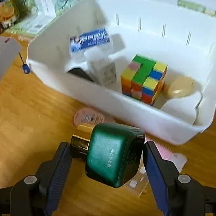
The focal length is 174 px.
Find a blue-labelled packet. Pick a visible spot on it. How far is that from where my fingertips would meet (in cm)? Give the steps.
Where the fingertips would meet: pixel (109, 148), depth ≈ 12.9 cm
Blue-labelled packet: pixel (90, 40), depth ≈ 33.2 cm
Ahead = object depth − fingertip depth = 33.2 − 12.9 = 20.3 cm
Right of the fingertips ≈ -3.7 cm
Down from the fingertips ≈ -15.8 cm
Straight-line distance = √(ahead² + right² + down²) = √(20.3² + (-3.7)² + (-15.8)²) = 26.0 cm
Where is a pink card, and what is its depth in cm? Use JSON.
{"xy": [170, 155], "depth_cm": 20.7}
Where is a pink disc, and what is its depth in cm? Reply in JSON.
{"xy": [88, 117], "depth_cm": 26.2}
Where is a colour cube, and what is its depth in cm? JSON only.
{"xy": [145, 79], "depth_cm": 23.9}
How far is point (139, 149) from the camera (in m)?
0.108
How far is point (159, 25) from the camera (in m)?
0.342
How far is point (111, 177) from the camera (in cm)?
9.0
